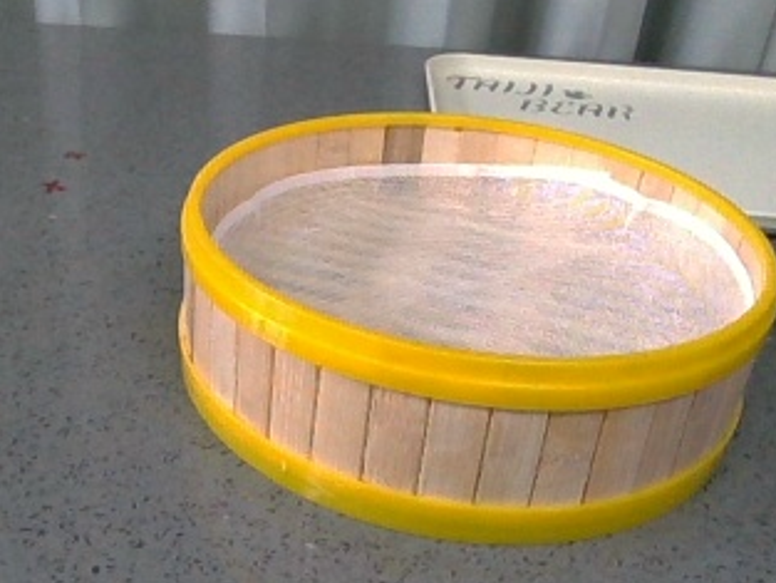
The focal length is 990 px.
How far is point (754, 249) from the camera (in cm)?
35.9
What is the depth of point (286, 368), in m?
0.307
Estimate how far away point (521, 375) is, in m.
0.281
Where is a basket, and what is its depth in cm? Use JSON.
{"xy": [432, 435], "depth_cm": 29.4}
